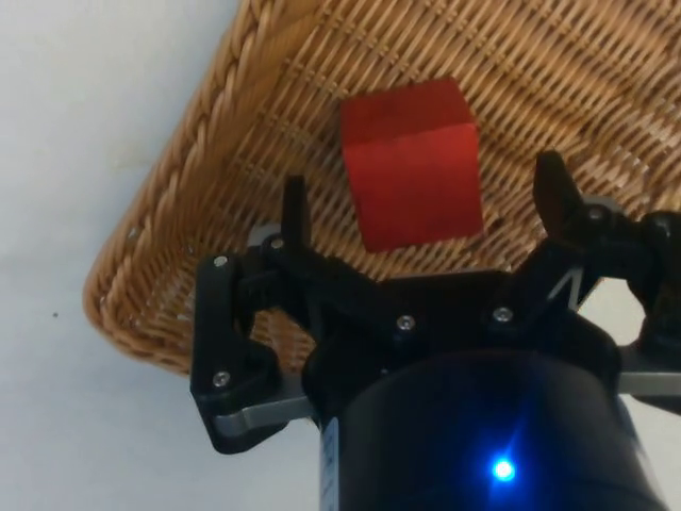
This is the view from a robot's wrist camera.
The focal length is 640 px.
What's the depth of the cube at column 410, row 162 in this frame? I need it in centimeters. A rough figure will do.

Approximately 24 centimeters.

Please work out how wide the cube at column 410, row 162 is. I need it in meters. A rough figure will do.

Approximately 0.05 meters.

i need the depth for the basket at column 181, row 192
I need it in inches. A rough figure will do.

Approximately 10 inches.

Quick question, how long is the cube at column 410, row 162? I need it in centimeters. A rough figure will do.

Approximately 7 centimeters.

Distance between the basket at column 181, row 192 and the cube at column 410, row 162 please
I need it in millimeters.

Approximately 90 millimeters.

